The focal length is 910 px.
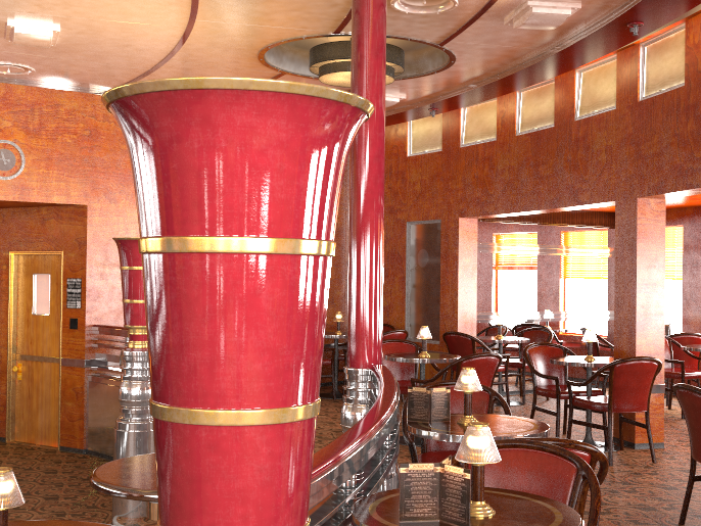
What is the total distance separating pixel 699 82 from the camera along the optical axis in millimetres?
6552

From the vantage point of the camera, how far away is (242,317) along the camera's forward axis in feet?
3.90

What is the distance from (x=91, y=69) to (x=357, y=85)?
3826mm

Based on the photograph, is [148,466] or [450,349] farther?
[450,349]

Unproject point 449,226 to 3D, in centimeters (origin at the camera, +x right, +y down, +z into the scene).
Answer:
(112, -42, 1028)

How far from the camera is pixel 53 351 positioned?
927 cm

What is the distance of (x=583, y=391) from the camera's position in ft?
24.7

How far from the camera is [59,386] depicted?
29.8ft

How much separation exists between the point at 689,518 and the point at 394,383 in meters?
2.18

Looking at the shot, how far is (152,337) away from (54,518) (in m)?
5.91

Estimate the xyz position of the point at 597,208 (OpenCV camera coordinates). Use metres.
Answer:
(3.03, -0.66, 11.09)

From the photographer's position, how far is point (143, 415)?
6202mm

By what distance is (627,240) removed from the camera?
7507mm

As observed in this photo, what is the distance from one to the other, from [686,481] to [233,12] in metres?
4.50

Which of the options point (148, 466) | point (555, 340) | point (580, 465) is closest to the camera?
point (580, 465)

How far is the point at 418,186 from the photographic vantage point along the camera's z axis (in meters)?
10.8

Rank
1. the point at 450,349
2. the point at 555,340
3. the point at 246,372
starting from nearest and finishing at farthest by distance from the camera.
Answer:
the point at 246,372 → the point at 450,349 → the point at 555,340

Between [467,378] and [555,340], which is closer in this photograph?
[467,378]

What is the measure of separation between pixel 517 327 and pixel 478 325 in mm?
591

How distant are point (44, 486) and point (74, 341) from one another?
1.82m

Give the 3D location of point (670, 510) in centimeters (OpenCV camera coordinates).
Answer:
(192, 148, 542)

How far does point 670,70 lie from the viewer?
7.01 metres

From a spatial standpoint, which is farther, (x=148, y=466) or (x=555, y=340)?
(x=555, y=340)
